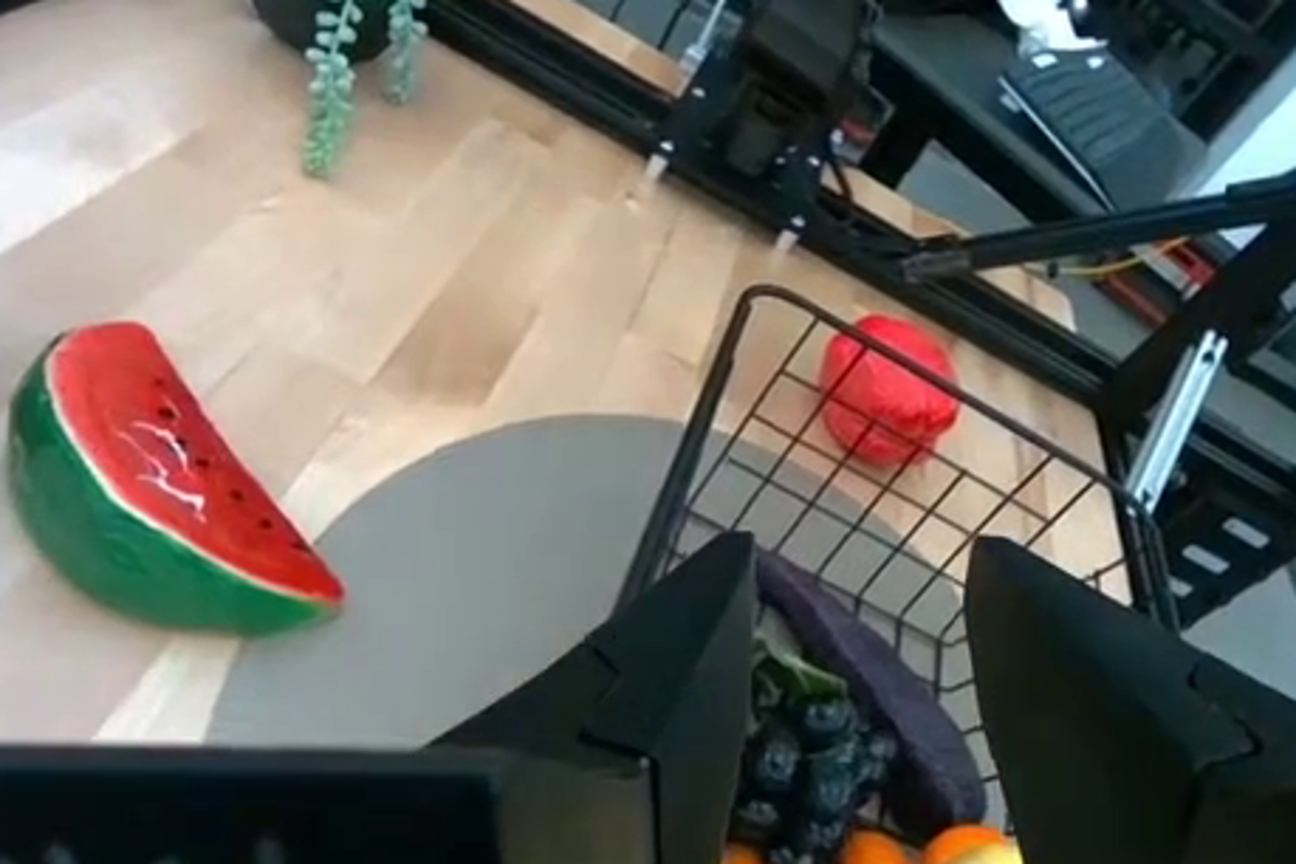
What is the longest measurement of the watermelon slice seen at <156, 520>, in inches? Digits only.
4.5
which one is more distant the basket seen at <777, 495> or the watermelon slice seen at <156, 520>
basket
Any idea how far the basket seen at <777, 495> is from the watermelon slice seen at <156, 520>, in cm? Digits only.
29.3
